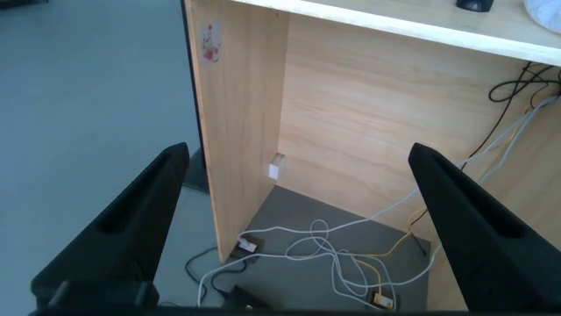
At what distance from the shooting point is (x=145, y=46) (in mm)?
2535

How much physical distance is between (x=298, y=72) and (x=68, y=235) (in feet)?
3.942

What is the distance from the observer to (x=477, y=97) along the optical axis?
88.6cm

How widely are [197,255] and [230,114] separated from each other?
711 mm

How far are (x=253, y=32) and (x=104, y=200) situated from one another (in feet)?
3.795

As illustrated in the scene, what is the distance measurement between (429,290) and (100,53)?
283.0cm

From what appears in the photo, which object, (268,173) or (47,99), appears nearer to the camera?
(268,173)

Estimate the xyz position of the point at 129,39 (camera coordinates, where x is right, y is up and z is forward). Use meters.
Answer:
(-1.359, 1.114, 2.594)

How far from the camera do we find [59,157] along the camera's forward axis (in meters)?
1.600

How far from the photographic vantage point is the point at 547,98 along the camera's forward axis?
79.4 centimetres

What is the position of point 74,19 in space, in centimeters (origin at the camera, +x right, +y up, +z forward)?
(-202.0, 141.1, 282.9)

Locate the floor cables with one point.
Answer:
[324, 254]

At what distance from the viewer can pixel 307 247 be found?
1.245 m

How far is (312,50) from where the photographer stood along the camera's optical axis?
989 mm

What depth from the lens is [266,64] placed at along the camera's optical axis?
0.876 meters

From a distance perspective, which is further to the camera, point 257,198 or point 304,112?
point 257,198

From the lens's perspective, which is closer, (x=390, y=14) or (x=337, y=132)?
(x=390, y=14)

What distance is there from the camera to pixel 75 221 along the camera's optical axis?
1.323m
